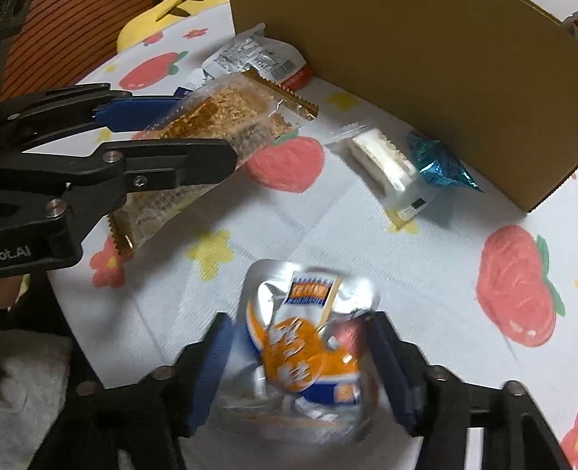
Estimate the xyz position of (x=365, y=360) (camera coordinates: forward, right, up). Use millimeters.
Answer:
(103, 31, -51)

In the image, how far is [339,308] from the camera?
4.41 inches

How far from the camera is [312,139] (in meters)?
0.173

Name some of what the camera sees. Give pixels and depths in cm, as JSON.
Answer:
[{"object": "white wrapped cake", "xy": [388, 167], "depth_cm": 14.4}]

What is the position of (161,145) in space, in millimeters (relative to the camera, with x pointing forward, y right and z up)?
(85, -44, 31)

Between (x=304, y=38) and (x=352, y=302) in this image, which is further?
(x=304, y=38)

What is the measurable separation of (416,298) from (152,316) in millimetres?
132

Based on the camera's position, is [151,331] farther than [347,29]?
No

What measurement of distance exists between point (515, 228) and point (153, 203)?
0.678 feet

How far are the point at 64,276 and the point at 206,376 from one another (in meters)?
0.136

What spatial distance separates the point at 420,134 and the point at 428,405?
0.574 feet

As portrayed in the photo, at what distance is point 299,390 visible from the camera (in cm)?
9.7

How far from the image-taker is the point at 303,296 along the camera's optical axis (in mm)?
113

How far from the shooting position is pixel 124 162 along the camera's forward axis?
0.076m

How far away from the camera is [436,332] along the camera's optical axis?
0.115 metres

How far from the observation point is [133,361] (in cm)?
11.4

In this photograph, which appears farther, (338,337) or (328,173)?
(328,173)

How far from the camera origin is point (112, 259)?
5.53 inches
